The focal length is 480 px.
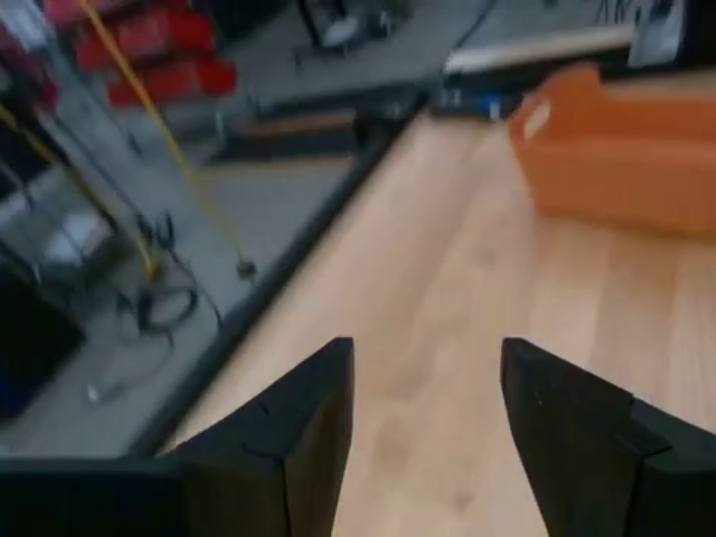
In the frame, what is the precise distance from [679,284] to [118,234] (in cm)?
306.5

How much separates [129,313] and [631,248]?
2.367 metres

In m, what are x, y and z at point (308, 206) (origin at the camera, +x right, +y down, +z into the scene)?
(-0.237, -0.299, 2.370)

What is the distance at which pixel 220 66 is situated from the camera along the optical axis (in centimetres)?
374.0

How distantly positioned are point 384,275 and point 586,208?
0.185 metres

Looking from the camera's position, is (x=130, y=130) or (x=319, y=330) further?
(x=130, y=130)

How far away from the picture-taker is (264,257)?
2.176m

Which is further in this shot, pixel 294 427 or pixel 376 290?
pixel 376 290

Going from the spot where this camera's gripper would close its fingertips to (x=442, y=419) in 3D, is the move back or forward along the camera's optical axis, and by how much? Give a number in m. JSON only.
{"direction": "forward", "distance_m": 0.206}

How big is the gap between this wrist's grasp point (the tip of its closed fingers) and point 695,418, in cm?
22.8

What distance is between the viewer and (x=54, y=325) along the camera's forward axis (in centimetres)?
222.2

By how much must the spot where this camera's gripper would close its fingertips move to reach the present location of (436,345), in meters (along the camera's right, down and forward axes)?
(0.041, 0.038, 0.255)

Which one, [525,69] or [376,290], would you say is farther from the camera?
[525,69]

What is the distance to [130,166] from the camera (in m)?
4.029

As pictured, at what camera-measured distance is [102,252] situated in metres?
2.834

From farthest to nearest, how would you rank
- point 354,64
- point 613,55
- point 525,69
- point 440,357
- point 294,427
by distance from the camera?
point 354,64
point 525,69
point 613,55
point 440,357
point 294,427

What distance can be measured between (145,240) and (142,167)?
1334mm

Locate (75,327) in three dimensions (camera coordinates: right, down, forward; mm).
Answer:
(-1299, 273, 2314)

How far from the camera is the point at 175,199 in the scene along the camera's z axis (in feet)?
10.402

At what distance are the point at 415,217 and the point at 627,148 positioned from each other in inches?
8.48

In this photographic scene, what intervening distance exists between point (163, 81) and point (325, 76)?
119.0 centimetres

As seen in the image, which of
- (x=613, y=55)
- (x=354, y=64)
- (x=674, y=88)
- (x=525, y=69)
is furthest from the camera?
(x=354, y=64)

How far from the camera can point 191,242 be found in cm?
260.3

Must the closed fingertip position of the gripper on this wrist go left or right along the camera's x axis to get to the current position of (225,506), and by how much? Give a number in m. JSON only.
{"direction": "left", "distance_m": 0.029}

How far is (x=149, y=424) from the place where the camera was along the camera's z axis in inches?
15.84

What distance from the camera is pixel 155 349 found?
6.667 feet

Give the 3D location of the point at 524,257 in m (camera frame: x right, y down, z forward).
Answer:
(0.139, -0.009, 0.395)
